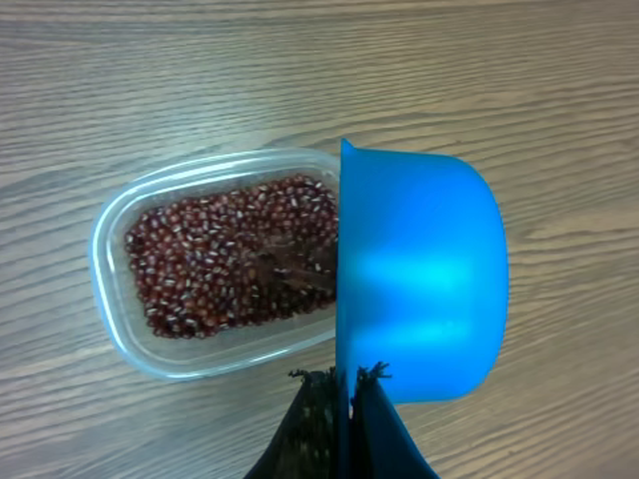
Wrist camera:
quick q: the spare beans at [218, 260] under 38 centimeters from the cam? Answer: Yep
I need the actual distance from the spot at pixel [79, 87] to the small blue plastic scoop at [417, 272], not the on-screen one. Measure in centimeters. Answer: 28.7 centimeters
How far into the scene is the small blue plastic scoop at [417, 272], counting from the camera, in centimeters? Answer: 10.2 centimeters
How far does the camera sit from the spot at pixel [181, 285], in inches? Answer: 10.4 inches
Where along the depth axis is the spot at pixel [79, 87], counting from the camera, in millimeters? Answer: 296 millimeters
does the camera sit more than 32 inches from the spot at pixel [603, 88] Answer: Nope
